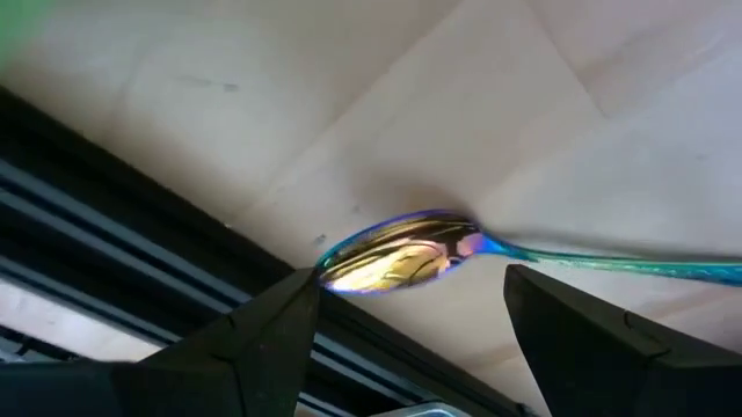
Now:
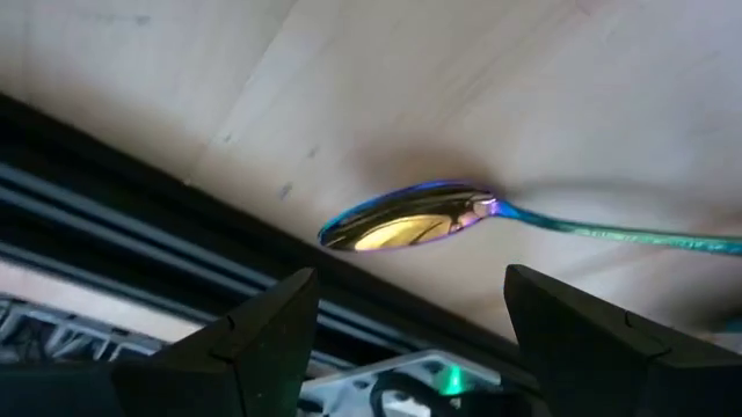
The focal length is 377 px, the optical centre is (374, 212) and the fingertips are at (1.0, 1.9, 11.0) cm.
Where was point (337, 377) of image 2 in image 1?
out of view
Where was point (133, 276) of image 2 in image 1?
[143, 307]
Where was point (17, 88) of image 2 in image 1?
[95, 132]
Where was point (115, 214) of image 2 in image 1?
[150, 245]
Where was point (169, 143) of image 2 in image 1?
[222, 189]
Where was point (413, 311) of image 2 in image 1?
[417, 361]
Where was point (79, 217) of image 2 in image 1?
[115, 246]
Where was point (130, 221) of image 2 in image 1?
[162, 253]
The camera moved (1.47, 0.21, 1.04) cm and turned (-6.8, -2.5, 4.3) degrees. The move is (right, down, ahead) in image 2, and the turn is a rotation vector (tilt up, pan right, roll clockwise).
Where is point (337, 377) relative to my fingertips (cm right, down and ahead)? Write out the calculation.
In image 1: out of view, so can't triangulate
Depth by eye ≈ 18.2 cm
Right of the camera = (x - centre x) * depth / focal length = (337 - 374) * 18.2 / 377 = -1.8 cm
Down from the camera = (y - centre y) * depth / focal length = (377 - 212) * 18.2 / 377 = 8.0 cm
From the fingertips = (right, down, depth) - fingertips = (-1.8, 8.0, 18.2) - (1.0, 1.9, 11.0) = (-2.8, 6.1, 7.2) cm
Between the fingers? no
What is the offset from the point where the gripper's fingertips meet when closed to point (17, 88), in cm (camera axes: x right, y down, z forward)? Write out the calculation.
In image 1: (95, 132)
Lens distortion: small
With the camera's turn undone = (95, 132) rotated by (6.8, 2.5, -4.3) degrees = (105, 108)
Shift in x = 105 - 17 = 88 px
Pixels from centre = 105 - 374 = -269 px
Depth = (focal length * move right - pixels from centre * move ahead) / shift = (377 * 1.47 - (-269) * 1.04) / 88 = (554.19 - (-279.76)) / 88 = 833.95 / 88 = 9.5 cm
Right of the camera = (x - centre x) * depth / focal length = (17 - 374) * 9.5 / 377 = -9.0 cm
Down from the camera = (y - centre y) * depth / focal length = (88 - 212) * 9.5 / 377 = -3.1 cm
From the fingertips = (right, down, depth) - fingertips = (-9.0, -3.1, 9.5) - (1.0, 1.9, 11.0) = (-10.0, -5.0, -1.5) cm
Between the fingers? no
